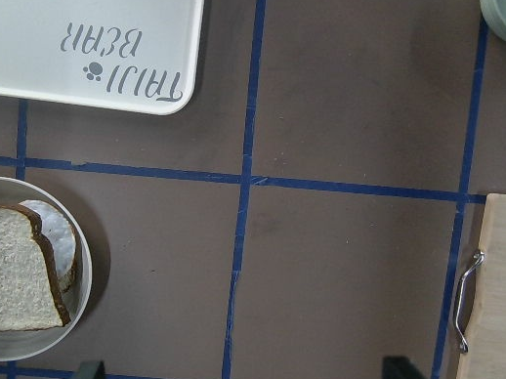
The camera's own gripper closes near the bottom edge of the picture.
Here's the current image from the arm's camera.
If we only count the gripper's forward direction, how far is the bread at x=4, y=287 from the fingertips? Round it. 0.29 meters.
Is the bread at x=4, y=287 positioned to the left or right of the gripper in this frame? Left.
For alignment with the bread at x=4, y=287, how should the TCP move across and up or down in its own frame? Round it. 0.22 meters to the left, 0.06 meters down.
